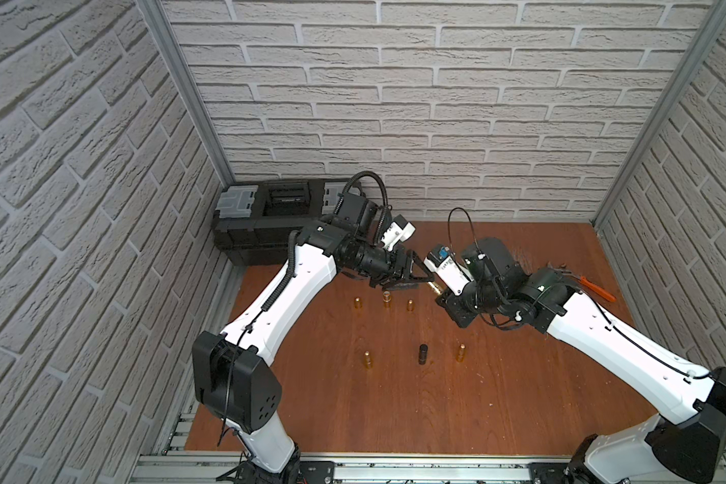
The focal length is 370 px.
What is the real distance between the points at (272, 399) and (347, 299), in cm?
55.0
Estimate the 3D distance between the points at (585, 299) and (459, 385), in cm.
47.5
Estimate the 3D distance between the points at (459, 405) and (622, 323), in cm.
48.2
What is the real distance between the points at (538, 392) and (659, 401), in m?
0.468
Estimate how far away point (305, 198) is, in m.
1.026
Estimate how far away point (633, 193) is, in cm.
109.6
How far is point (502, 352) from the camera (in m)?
0.939
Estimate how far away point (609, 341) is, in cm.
46.3
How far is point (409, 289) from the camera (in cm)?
75.3
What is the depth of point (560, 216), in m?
1.261
